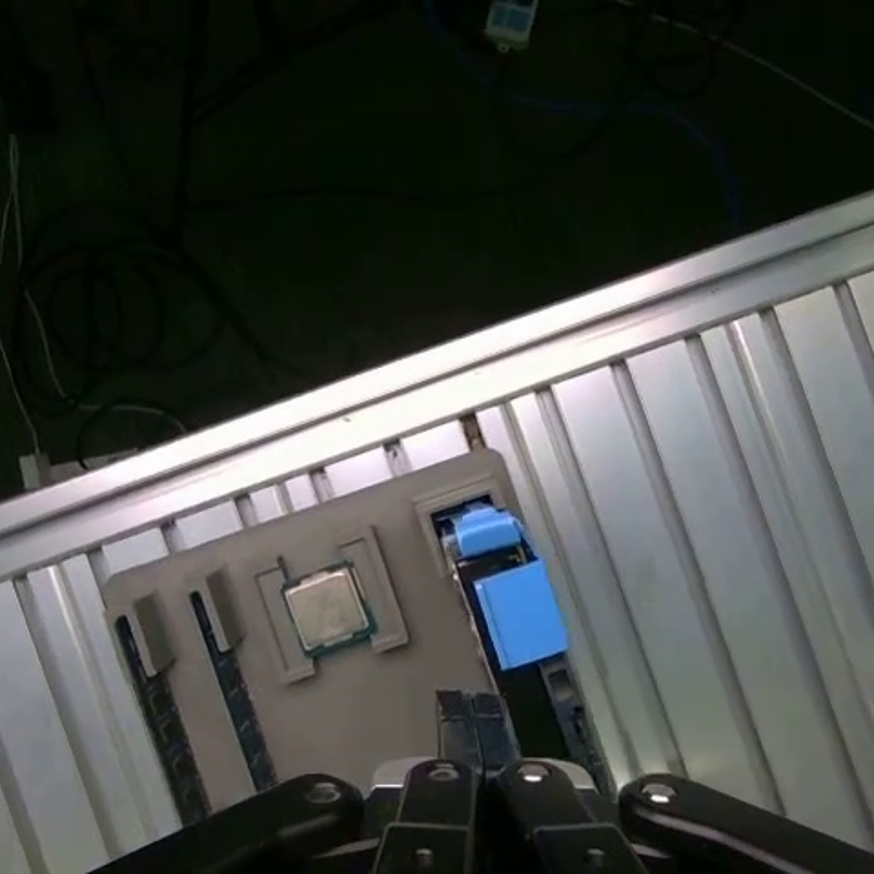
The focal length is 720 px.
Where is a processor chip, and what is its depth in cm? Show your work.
Pixel: (326, 605)
Opposite edges: (316, 575), (340, 645)
Size in the image = sqrt((340 - 316)^2 + (645 - 575)^2) = 74 px
Actual size: about 3.5 cm
Distance = focal length * actual size / size in the image = 720 * 3.5 / 74 = 34.1 cm
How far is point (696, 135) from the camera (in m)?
1.19
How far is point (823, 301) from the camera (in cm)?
36.0
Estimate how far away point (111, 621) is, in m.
0.33
